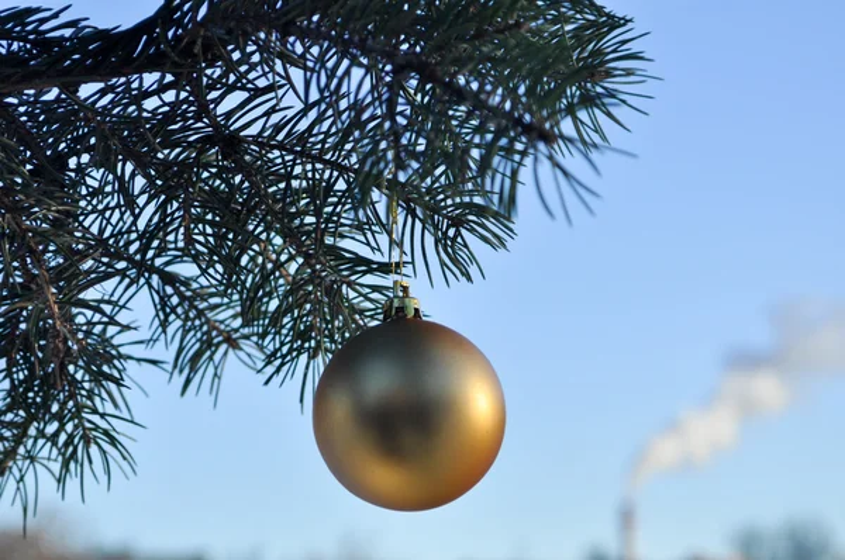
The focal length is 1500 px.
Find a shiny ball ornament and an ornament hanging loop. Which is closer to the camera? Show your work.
Shiny ball ornament: at (409, 414), depth: about 44.9 cm
Ornament hanging loop: at (399, 284), depth: about 50.3 cm
Compare the depths: 44.9 < 50.3
Closer to the camera: shiny ball ornament
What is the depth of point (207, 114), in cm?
50.1
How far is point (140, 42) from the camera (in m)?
0.478
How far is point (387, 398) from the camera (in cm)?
44.9
